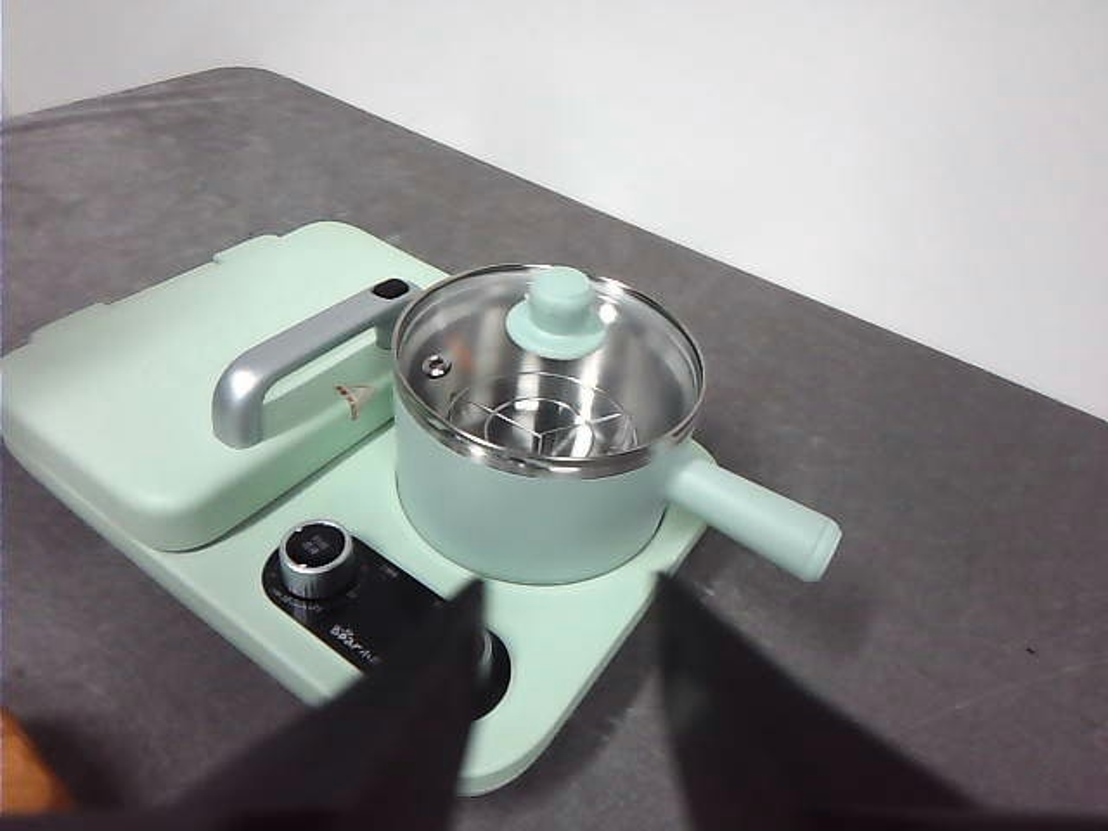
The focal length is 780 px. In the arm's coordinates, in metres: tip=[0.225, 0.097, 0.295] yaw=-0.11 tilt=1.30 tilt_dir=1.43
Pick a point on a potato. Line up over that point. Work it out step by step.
Potato: at (21, 769)
Going straight down, the gripper lands: below the image
Error right in the image: about -0.194 m
Error up in the image: about 0.077 m
Image right, in the arm's axes = (cos(yaw), sin(yaw)) = (cos(-0.11), sin(-0.11)) = (0.994, -0.110)
Image up, in the arm's axes = (-sin(yaw), cos(yaw)) = (0.110, 0.994)
Move = error right * image right + error up * image up = -0.194 * (0.994, -0.110) + 0.077 * (0.110, 0.994) = (-0.184, 0.098) m
Target = tip + move = (0.225, 0.097) + (-0.184, 0.098) = (0.041, 0.195) m
Distance to move = sqrt((-0.184)^2 + 0.098^2) = 0.208 m
Lined up before the move (within 0.02 m)? 0.208 >= 0.02, so no
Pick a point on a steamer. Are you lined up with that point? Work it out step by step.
Steamer: at (521, 502)
Going straight down, the gripper lands: below the image
Error right in the image: about -0.007 m
Error up in the image: about 0.174 m
Image right, in the arm's axes = (cos(yaw), sin(yaw)) = (cos(-0.11), sin(-0.11)) = (0.994, -0.110)
Image up, in the arm's axes = (-sin(yaw), cos(yaw)) = (0.110, 0.994)
Move = error right * image right + error up * image up = -0.007 * (0.994, -0.110) + 0.174 * (0.110, 0.994) = (0.012, 0.174) m
Target = tip + move = (0.225, 0.097) + (0.012, 0.174) = (0.237, 0.271) m
Distance to move = sqrt(0.012^2 + 0.174^2) = 0.174 m
Lined up (within 0.02 m)? 0.174 >= 0.02, so no
